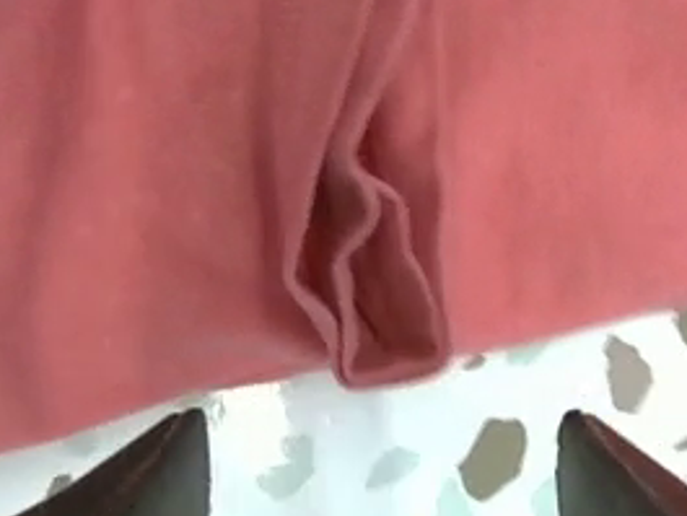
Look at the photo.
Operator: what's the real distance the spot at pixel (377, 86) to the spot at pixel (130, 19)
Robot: About 5 centimetres
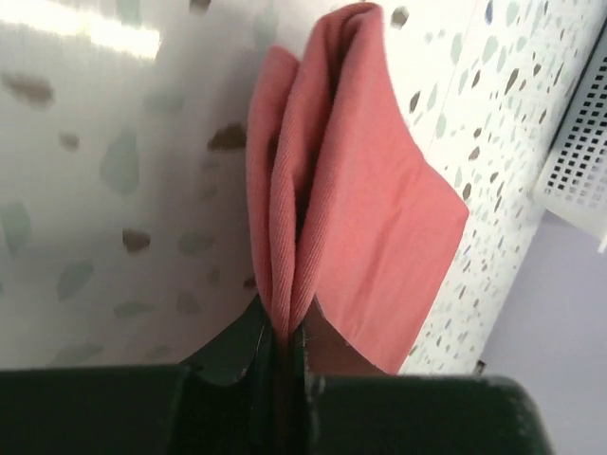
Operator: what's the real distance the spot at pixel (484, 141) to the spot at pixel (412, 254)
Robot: About 13 centimetres
